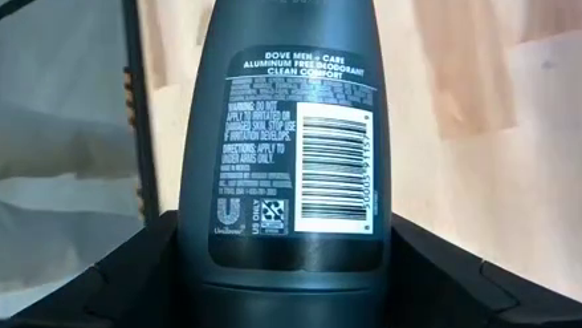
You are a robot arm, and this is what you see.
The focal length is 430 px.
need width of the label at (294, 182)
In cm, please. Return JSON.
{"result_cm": 3}
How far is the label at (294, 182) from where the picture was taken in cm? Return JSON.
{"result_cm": 7}
